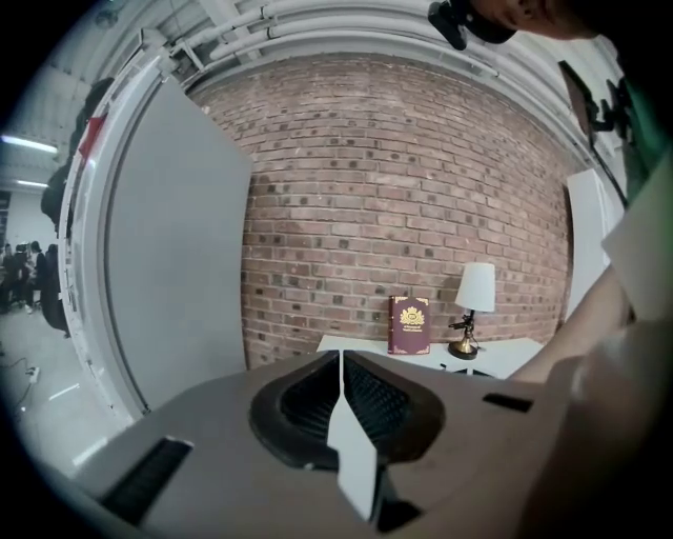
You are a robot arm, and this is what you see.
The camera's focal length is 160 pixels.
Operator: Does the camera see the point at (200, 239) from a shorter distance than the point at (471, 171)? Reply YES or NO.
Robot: YES
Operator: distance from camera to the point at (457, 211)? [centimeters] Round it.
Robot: 58 centimetres
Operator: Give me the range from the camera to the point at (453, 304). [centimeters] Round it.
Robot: 61 centimetres
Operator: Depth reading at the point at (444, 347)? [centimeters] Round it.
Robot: 58 centimetres
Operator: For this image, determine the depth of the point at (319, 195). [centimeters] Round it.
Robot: 63 centimetres
